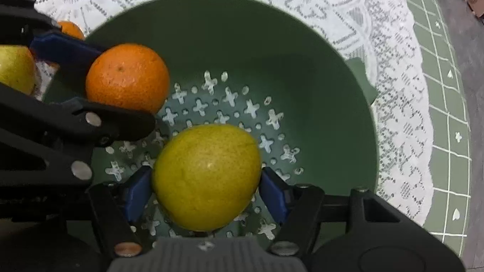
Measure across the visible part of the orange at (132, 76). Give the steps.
Physical span ≈ 4.4 cm
Opposite edges: (90, 68), (169, 83)
Span in the image = √((169 − 90)² + (83 − 68)²) = 80 px
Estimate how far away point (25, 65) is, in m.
0.195
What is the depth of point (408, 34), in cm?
28.4
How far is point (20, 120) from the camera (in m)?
0.070
